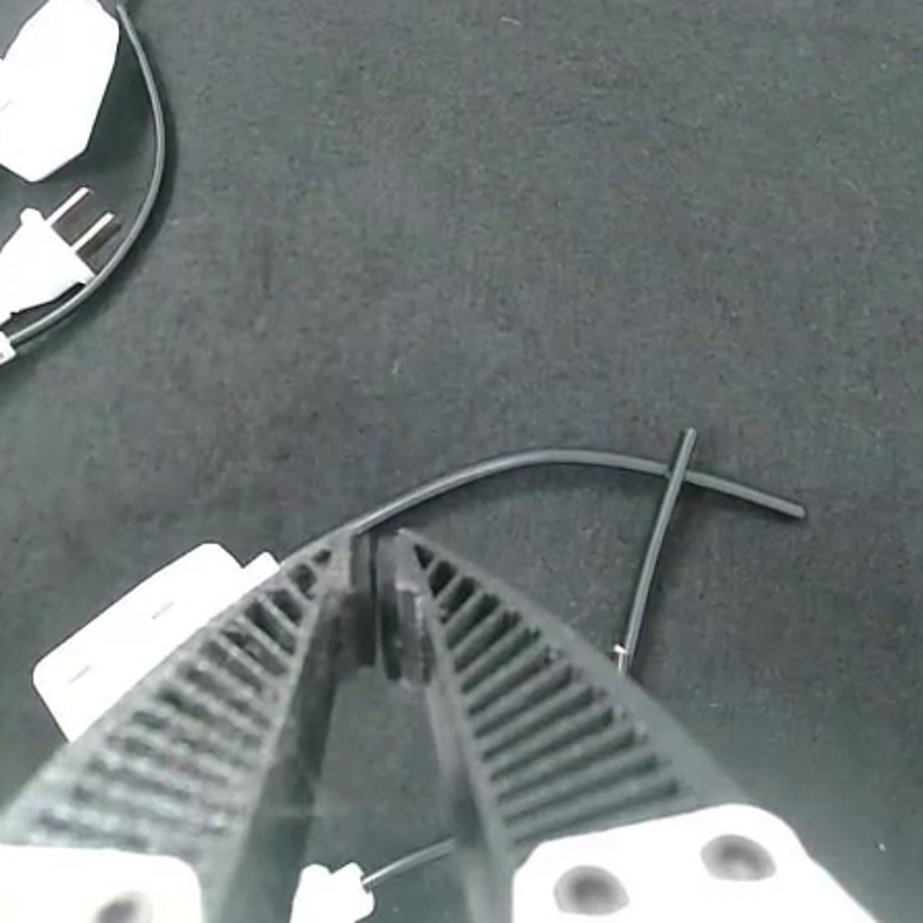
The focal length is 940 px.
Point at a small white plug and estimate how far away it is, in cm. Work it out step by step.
Location: (38, 267)
Endpoints: (6, 245), (57, 297)
Apparent span = √((57 − 6)² + (297 − 245)²) = 73 px
True span ≈ 2.0 cm
Distance from the camera = focal length × true span / apparent span = 940 × 2.0 / 73 = 25.8 cm
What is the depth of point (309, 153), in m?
0.267
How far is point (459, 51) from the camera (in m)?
0.273
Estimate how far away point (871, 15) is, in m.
0.261
